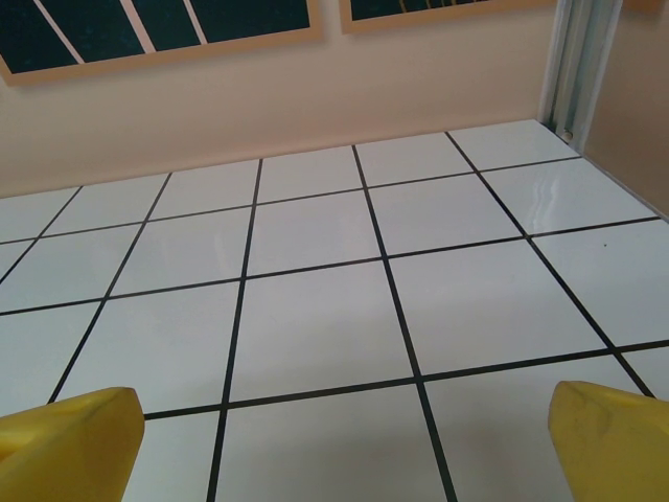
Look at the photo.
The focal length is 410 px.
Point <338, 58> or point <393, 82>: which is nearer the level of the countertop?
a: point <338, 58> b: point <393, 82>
b

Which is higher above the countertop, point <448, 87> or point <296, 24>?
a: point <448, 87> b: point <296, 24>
b

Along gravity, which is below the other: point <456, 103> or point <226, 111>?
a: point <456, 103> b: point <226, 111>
a

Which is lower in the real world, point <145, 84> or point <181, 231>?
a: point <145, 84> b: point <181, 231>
b

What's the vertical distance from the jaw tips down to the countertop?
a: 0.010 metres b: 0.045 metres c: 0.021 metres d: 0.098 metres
d

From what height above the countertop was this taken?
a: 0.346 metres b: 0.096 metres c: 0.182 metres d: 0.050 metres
c

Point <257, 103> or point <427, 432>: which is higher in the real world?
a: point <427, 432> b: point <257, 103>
b

